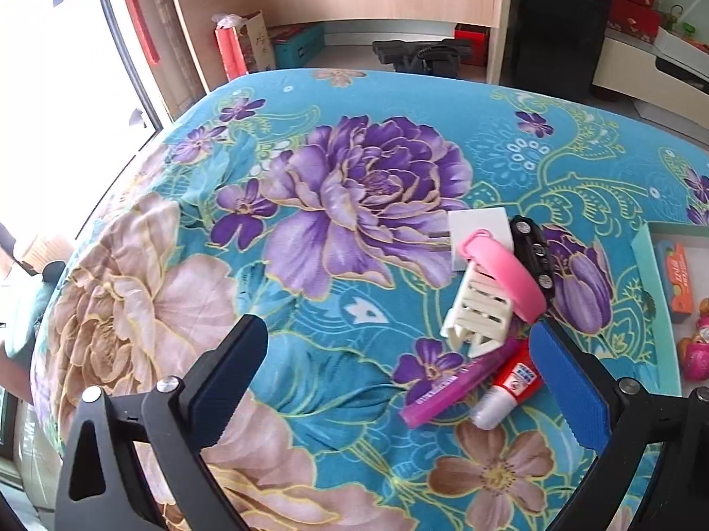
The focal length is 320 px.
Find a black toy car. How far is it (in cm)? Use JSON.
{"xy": [534, 254], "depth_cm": 19.6}
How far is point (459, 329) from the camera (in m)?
0.155
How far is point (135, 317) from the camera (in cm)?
19.2
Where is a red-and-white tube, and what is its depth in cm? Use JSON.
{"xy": [506, 384], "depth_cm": 15.6}
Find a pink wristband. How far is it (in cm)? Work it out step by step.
Location: (503, 273)
Endpoints: (496, 282), (520, 261)
Size in pixels = sqrt((520 - 496)^2 + (282 - 261)^2) = 32 px
Real size ≈ 1.7 cm
Distance from the camera = focal length * real size / size in pixels = 320 * 1.7 / 32 = 17.0 cm
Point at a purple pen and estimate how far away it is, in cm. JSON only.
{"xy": [455, 384], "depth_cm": 16.0}
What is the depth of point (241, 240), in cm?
24.3
